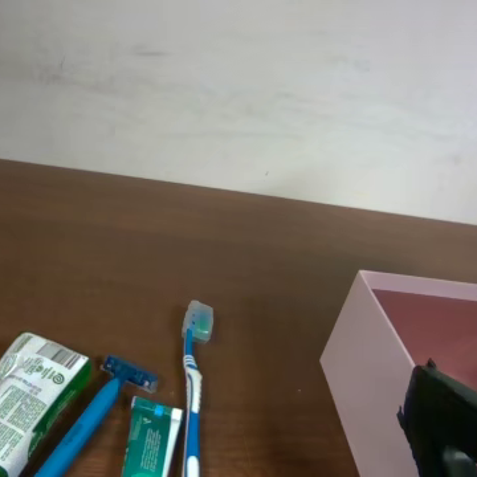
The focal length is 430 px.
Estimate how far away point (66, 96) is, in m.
0.565
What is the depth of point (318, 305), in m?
0.424
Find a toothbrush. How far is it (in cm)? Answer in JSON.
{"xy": [198, 319], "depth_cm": 35.6}
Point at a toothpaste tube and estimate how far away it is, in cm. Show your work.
Location: (154, 425)
Opposite edges: (130, 436), (174, 442)
Apparent size = √((174 - 130)² + (442 - 436)²) = 44 px
Real size ≈ 2.7 cm
Depth = focal length · real size / apparent size = 430 · 2.7 / 44 = 26.4 cm
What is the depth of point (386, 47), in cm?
54.1
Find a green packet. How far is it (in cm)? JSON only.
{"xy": [36, 382], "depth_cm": 25.4}
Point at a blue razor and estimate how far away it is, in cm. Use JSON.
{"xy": [127, 372], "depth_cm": 29.9}
